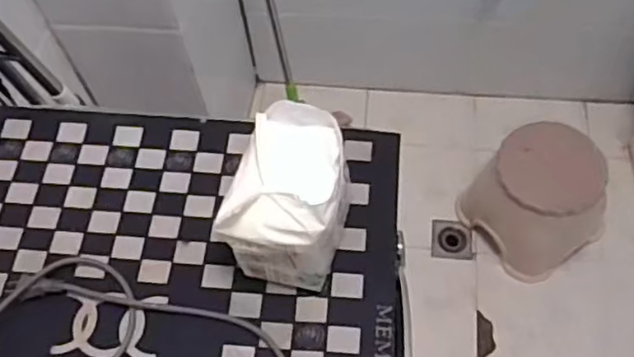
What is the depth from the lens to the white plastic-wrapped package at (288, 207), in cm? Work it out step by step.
Edges: (309, 104), (264, 280)
True span across the line of sight ≈ 18.7 cm
Span in the image = √((309 - 264)² + (280 - 104)²) = 182 px
Focal length ≈ 650 px
Depth = focal length × true span / span in the image = 650 × 18.7 / 182 = 66.8 cm
